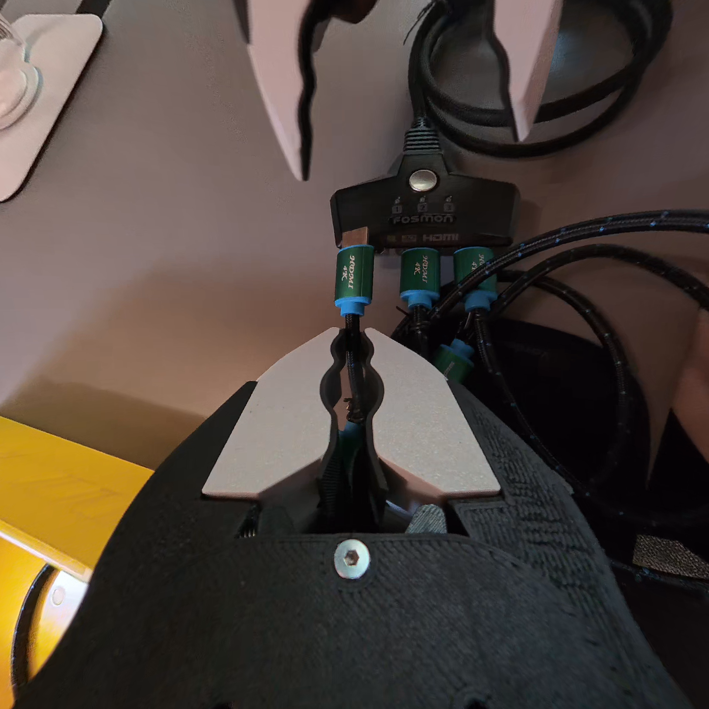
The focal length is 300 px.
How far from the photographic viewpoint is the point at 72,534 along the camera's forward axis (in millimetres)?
104

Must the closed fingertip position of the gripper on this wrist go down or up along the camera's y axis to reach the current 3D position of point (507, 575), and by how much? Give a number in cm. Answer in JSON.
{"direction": "down", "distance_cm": 4.5}

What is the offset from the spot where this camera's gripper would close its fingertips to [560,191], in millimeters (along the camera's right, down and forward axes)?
(123, -87, 33)

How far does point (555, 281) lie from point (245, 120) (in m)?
0.266

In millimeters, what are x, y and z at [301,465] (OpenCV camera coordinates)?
(-12, 26, 69)

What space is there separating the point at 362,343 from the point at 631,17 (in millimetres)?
269

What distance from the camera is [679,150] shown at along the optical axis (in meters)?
0.166

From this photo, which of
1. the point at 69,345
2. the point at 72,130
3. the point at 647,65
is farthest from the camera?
the point at 72,130

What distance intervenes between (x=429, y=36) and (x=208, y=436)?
285mm

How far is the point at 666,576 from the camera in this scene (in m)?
0.129

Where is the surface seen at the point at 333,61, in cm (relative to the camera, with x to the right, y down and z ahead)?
(-1.7, -23.2, 23.6)

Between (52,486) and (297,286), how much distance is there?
162 millimetres

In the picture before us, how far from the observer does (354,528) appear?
14.9 centimetres

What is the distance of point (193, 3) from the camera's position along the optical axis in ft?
0.952

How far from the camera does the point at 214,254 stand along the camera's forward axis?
22.7cm

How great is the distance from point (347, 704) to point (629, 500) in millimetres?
151

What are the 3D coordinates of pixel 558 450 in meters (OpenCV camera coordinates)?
(0.093, 0.044, 0.136)

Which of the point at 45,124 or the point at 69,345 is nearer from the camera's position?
the point at 69,345

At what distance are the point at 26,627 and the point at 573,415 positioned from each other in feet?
1.171

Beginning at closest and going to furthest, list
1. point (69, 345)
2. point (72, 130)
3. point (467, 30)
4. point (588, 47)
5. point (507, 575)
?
point (507, 575)
point (588, 47)
point (467, 30)
point (69, 345)
point (72, 130)

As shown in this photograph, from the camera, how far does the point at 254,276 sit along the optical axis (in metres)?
0.215

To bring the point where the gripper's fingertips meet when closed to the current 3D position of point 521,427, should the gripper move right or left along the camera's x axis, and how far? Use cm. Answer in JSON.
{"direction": "right", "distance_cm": 7.4}

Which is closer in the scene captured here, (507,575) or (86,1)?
(507,575)

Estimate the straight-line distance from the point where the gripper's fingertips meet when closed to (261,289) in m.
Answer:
0.101

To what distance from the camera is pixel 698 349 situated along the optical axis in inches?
5.86

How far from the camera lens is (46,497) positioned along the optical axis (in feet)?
0.408

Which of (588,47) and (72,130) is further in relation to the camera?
(72,130)
